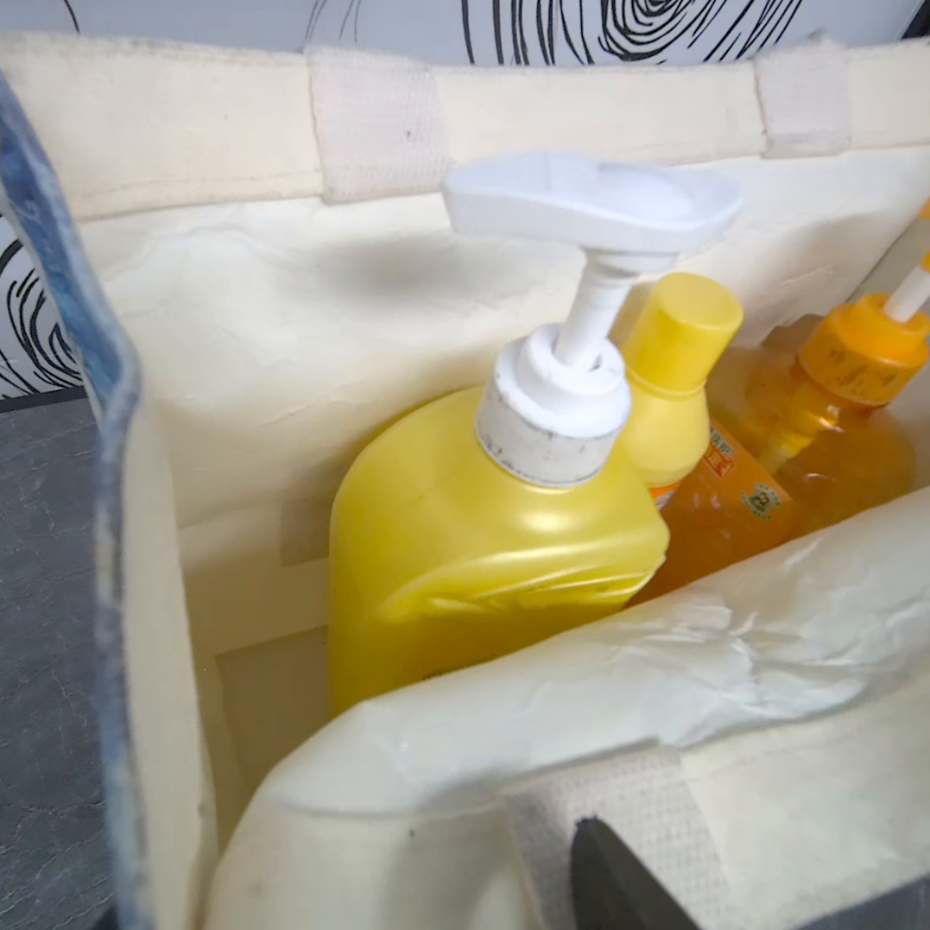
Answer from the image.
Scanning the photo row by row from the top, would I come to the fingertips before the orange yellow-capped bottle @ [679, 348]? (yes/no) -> No.
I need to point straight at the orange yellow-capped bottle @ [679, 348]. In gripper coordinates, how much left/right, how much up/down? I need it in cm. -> Move the gripper 8.8 cm right and 5.1 cm up.
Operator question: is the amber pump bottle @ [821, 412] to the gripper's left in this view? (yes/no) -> no
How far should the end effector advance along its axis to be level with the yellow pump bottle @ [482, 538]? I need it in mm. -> 70 mm forward.
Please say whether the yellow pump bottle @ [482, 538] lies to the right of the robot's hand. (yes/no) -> yes
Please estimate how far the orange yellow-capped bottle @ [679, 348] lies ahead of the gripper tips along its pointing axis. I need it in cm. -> 11.6 cm forward.
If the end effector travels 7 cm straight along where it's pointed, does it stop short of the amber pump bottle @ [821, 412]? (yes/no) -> yes
